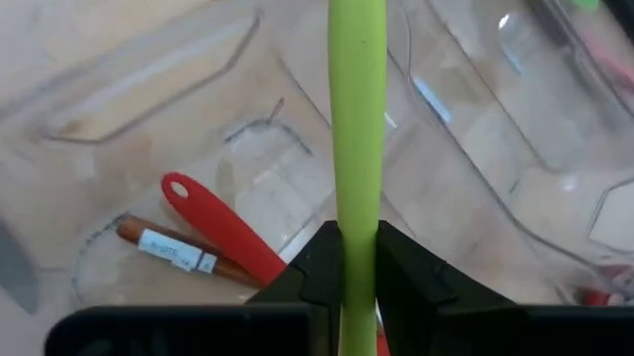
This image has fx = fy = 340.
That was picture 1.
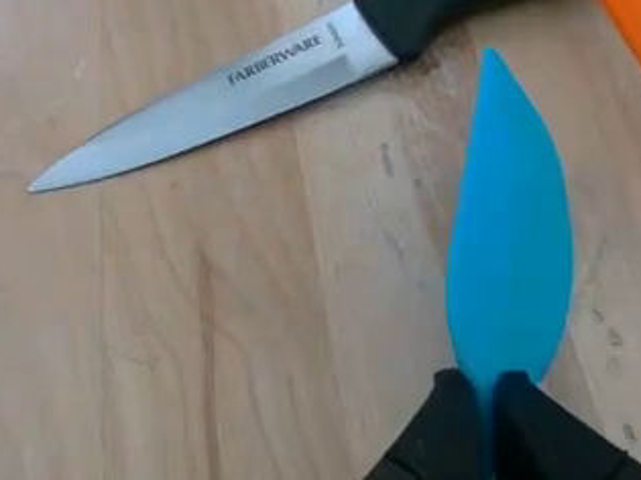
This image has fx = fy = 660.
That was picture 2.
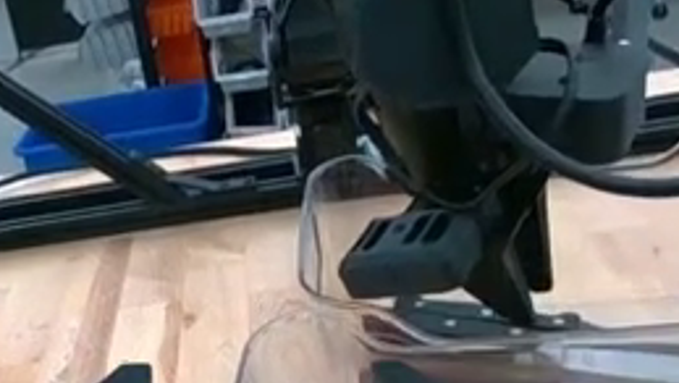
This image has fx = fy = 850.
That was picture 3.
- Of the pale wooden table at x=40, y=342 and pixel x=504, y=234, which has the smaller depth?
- pixel x=504, y=234
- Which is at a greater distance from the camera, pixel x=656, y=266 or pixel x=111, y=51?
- pixel x=111, y=51
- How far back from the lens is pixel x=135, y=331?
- 22.3 inches
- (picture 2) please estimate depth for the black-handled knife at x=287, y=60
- 5.0 inches
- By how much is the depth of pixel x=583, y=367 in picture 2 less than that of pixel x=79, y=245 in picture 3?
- 23.8 inches
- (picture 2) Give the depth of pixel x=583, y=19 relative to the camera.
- 4.7 inches
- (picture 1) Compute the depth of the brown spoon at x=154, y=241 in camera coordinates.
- 6.4 inches
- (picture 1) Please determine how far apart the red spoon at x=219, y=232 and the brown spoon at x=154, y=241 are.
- 1.2 inches
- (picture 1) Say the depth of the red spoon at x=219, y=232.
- 6.6 inches
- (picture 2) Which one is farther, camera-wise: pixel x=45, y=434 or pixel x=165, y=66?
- pixel x=165, y=66
